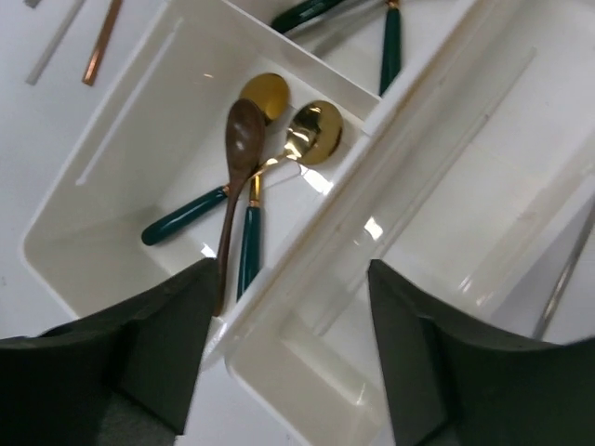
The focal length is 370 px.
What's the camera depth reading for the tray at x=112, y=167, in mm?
240mm or so.

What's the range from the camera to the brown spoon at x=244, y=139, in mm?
Approximately 251mm.

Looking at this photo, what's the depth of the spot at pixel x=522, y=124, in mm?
Approximately 229mm.

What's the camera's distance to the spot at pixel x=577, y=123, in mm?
Depth: 220mm.

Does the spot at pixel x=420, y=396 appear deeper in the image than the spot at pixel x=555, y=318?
No.

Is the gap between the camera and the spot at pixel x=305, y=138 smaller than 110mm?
No.

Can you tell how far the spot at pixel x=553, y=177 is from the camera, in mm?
I'd estimate 221mm.

